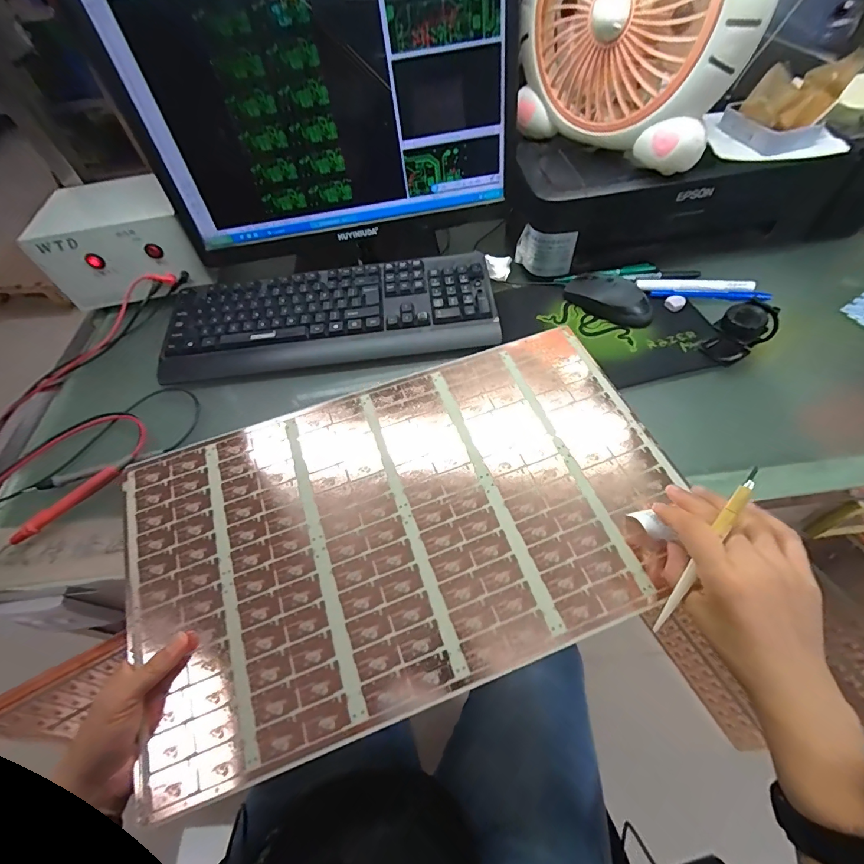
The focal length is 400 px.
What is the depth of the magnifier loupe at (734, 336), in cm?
45.3
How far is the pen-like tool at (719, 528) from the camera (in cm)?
30.2
